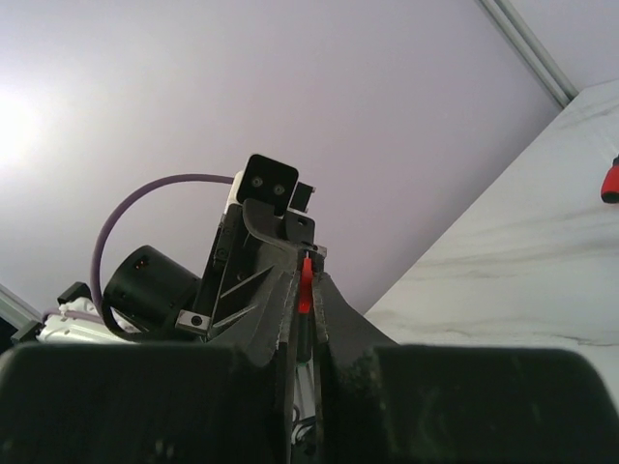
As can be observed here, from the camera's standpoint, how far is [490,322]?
18.43 inches

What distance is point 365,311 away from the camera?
796 millimetres

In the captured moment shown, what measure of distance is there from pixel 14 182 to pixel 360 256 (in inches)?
25.35

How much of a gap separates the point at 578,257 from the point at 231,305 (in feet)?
1.371

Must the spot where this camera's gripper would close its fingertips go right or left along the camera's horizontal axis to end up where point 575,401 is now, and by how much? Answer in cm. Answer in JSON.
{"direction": "right", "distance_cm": 2.7}

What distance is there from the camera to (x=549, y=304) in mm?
418

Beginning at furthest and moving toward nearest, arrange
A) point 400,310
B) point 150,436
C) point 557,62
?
point 557,62 → point 400,310 → point 150,436

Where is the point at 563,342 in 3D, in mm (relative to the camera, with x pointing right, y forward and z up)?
(249, 372, -107)

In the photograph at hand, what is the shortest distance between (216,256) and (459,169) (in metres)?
0.642

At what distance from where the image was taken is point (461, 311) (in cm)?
52.6

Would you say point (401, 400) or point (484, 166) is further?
point (484, 166)

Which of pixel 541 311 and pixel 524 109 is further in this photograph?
pixel 524 109

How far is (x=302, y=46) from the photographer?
67.2 cm

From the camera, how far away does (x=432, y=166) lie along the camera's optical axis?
748mm

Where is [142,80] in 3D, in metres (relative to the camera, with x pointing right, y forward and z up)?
(-0.293, 0.651, 0.266)

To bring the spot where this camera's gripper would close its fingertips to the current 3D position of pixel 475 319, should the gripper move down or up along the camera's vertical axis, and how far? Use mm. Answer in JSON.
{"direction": "down", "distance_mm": 93}

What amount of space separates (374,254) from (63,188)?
59.3 centimetres

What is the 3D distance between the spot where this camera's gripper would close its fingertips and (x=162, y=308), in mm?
171

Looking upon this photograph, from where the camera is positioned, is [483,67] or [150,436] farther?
[483,67]

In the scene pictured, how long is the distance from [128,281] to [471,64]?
2.343 feet

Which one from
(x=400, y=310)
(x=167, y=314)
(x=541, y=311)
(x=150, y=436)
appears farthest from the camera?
(x=400, y=310)

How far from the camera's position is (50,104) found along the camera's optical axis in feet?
2.103

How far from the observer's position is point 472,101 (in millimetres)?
730

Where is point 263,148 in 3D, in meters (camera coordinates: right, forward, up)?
(-0.090, 0.703, 0.159)

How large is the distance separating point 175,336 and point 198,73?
20.87 inches

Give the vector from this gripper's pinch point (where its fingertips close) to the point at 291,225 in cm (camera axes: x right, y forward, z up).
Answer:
(-0.8, 10.4, 2.4)

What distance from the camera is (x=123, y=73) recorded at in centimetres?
64.5
